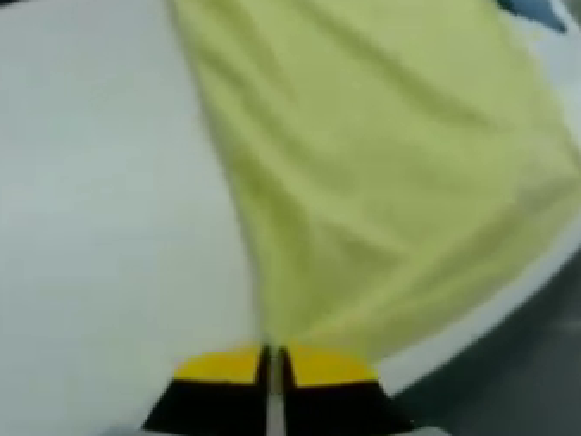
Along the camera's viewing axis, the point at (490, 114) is 23.6 centimeters out.
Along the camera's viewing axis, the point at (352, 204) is 17.0 centimeters out.
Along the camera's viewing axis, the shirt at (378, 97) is 19.9 centimeters out.
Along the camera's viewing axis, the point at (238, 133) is 16.1 centimeters out.
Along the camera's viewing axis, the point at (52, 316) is 11.5 centimeters out.
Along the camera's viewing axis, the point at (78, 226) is 12.9 centimeters out.
